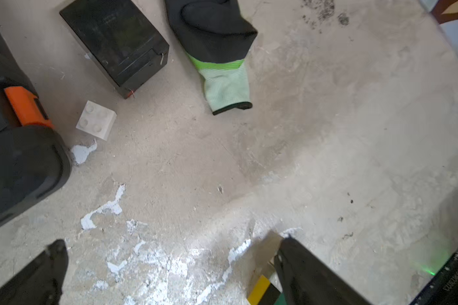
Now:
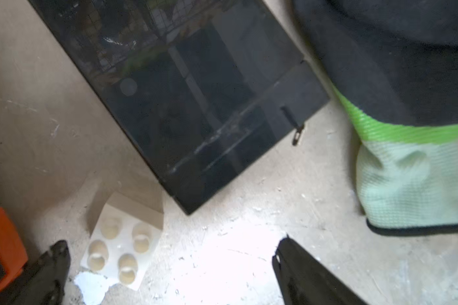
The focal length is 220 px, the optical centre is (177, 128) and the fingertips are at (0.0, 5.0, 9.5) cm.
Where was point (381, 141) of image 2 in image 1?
[204, 69]
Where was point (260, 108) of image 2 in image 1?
[144, 48]
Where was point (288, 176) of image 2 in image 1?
[176, 95]
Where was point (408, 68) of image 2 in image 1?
[212, 42]
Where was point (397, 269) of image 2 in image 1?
[233, 138]
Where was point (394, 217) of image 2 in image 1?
[218, 104]
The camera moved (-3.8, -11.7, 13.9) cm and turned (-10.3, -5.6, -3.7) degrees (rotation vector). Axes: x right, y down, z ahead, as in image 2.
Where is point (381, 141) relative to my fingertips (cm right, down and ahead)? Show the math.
Match in image 1: (204, 69)
Lens distortion: small
With the camera's turn undone = (204, 69) rotated by (10.3, 5.6, 3.7) degrees = (234, 25)
Shift in x = 234 − 381 = -147 px
Pixels from centre = 234 − 177 = 57 px
Depth = (focal length × move right − pixels from centre × move ahead) ÷ shift = (220 × (-3.8) − 57 × 13.9) ÷ (-147) = (-836 − 792.3) ÷ (-147) = -1628.3 ÷ (-147) = 11.1 cm
Right of the camera = (x − centre x) × depth ÷ focal length = (381 − 177) × 11.1 ÷ 220 = 10.3 cm
Down from the camera = (y − centre y) × depth ÷ focal length = (141 − 128) × 11.1 ÷ 220 = 0.7 cm
From the fingertips = (right, down, depth) − fingertips = (10.3, 0.7, 11.1) − (0.0, 5.0, 9.5) = (10.3, -4.3, 1.6) cm
If I closed now, would that point be between the fingertips? no
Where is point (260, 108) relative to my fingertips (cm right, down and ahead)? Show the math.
Match in image 1: (144, 48)
Lens distortion: small, but non-square pixels can throw off triangulation
Depth by eye ≈ 8.4 cm
Right of the camera = (x − centre x) × depth ÷ focal length = (260 − 177) × 8.4 ÷ 220 = 3.2 cm
Down from the camera = (y − centre y) × depth ÷ focal length = (108 − 128) × 8.4 ÷ 220 = -0.8 cm
From the fingertips = (right, down, depth) − fingertips = (3.2, -0.8, 8.4) − (0.0, 5.0, 9.5) = (3.2, -5.8, -1.1) cm
If I closed now, would that point be between the fingertips? no
